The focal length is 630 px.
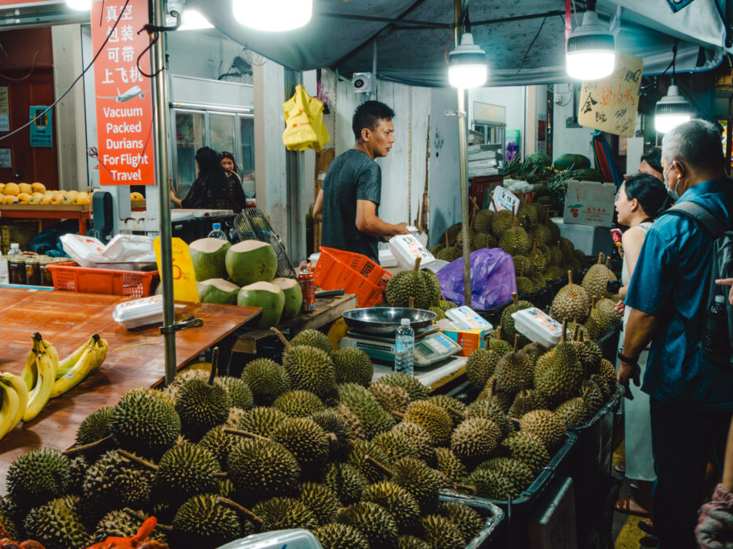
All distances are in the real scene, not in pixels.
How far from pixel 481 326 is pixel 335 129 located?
359 cm

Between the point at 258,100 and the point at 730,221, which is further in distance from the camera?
the point at 258,100

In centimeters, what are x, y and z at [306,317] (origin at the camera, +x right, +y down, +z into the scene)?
(-28, 21, 298)

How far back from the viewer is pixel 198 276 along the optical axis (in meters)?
2.98

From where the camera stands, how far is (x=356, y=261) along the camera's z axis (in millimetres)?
3775

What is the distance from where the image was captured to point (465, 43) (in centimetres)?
372

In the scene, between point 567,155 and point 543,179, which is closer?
point 543,179

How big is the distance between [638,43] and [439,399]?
4.36 metres

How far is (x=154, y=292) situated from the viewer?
9.65 ft

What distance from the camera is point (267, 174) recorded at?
642cm

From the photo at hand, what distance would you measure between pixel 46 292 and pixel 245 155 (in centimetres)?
657

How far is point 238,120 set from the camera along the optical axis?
9.16m

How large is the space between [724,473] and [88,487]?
6.39 ft

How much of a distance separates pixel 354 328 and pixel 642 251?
134 cm

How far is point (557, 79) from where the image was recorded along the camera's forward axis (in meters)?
6.28

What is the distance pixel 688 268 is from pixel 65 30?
28.8ft

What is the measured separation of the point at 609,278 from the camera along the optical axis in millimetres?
4564

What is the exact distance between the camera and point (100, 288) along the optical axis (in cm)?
299

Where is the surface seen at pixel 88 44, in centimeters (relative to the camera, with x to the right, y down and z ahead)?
(-379, -314, 846)

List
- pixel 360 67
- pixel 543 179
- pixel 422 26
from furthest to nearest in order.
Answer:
1. pixel 543 179
2. pixel 360 67
3. pixel 422 26

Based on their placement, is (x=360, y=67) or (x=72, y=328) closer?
(x=72, y=328)

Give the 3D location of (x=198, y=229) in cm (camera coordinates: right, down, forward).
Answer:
(-170, -46, 630)

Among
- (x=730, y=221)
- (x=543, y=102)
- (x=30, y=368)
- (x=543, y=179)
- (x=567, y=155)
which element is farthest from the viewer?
(x=543, y=102)
